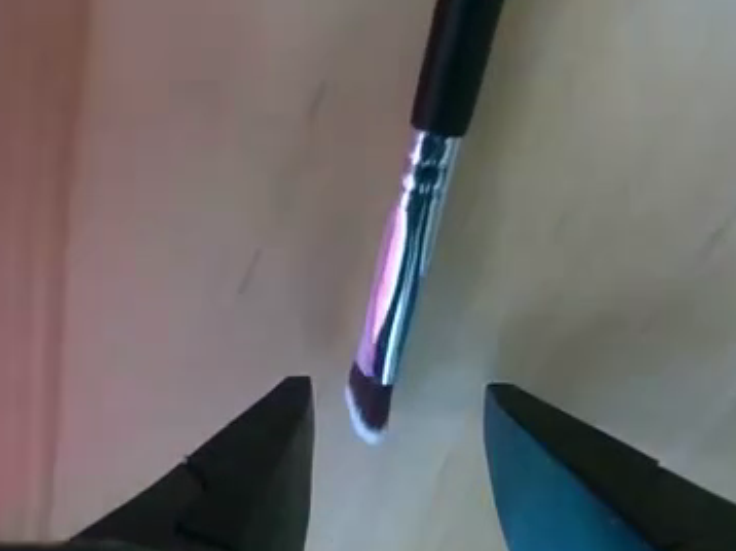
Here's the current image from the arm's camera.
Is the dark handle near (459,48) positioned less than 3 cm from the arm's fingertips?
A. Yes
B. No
B
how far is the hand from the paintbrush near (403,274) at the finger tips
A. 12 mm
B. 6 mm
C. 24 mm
C
